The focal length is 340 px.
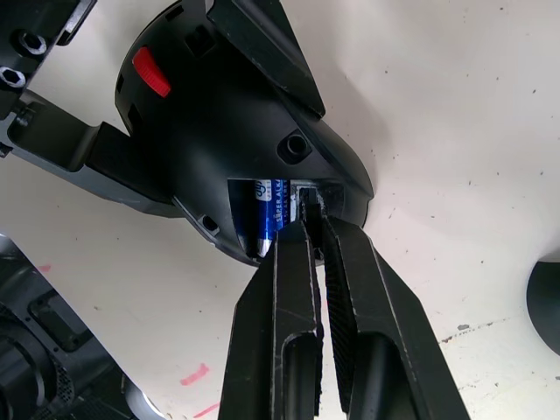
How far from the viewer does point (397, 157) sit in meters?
0.116

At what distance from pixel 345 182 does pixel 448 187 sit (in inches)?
1.51

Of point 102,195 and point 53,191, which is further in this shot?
point 53,191

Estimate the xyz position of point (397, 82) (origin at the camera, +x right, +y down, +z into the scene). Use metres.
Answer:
(0.039, -0.041, 0.108)

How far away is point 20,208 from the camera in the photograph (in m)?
0.163

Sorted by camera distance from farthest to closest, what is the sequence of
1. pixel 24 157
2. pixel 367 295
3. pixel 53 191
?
pixel 53 191
pixel 24 157
pixel 367 295

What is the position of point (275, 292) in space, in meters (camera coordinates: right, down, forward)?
(0.000, 0.016, 0.067)

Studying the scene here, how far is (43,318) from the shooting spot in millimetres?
305

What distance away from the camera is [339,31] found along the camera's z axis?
0.353ft

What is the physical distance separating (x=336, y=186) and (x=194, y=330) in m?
0.102

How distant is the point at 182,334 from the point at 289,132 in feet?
0.380

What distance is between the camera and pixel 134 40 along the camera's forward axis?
0.126 meters

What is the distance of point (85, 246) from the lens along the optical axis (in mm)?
160

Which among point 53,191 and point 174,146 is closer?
point 174,146

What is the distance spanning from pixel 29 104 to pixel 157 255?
7.6 cm

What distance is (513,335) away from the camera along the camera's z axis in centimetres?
12.4

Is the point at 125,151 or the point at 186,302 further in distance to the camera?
the point at 186,302

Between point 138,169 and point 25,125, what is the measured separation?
0.034 meters

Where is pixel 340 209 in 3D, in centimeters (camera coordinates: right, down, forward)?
(2.1, 0.0, 11.1)

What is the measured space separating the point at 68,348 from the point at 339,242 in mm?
326

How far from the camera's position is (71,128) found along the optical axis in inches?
4.37

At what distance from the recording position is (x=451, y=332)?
0.425 ft

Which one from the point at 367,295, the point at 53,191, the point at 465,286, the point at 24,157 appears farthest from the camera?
the point at 53,191
